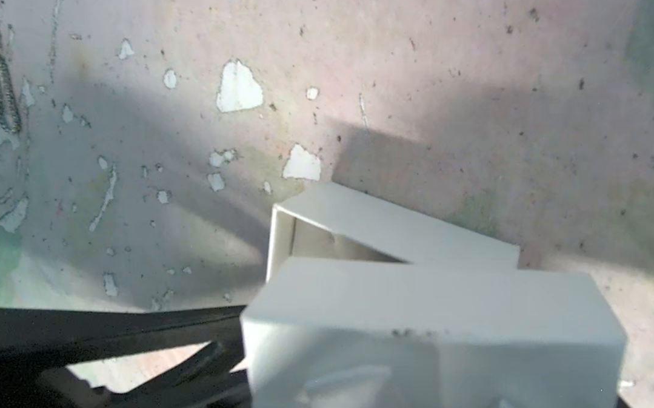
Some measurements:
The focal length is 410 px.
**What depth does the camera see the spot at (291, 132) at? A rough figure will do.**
Approximately 155 mm

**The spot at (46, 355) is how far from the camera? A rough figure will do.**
Approximately 145 mm

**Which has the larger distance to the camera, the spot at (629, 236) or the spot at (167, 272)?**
The spot at (167, 272)

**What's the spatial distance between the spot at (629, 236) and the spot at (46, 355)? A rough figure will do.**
Approximately 175 mm

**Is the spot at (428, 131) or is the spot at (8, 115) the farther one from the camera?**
The spot at (8, 115)

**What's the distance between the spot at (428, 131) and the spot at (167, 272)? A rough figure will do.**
Approximately 141 mm

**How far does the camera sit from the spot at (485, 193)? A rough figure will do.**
Approximately 124 mm

